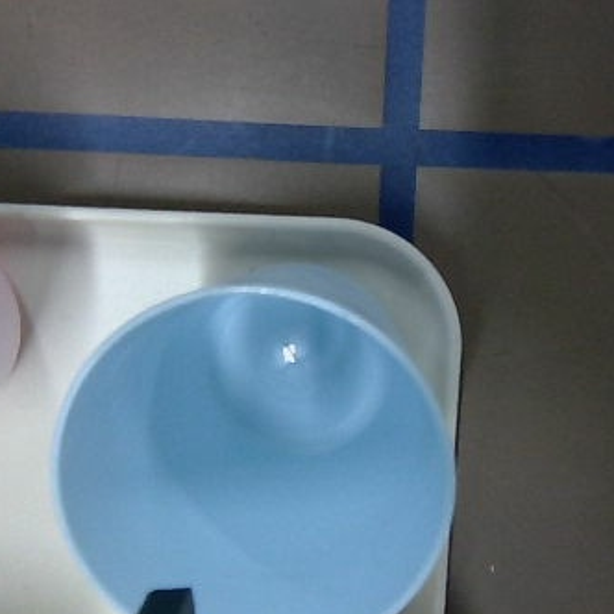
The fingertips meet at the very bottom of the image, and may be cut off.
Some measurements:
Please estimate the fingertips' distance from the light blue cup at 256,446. About 8.5 centimeters straight-line.
